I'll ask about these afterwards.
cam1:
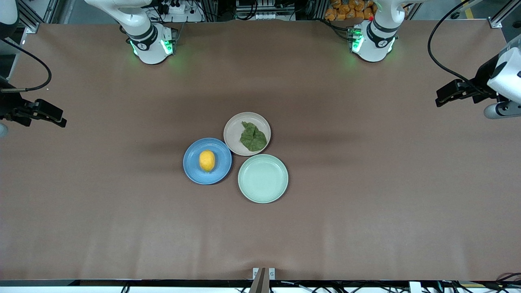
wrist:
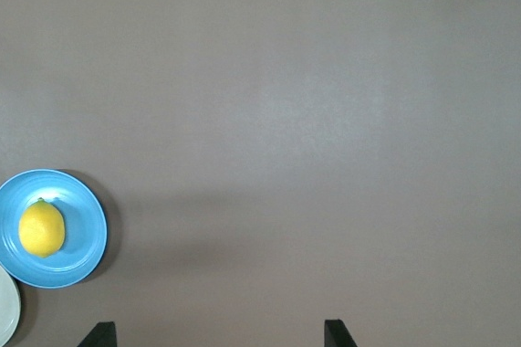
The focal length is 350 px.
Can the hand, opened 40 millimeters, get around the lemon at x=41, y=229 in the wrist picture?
No
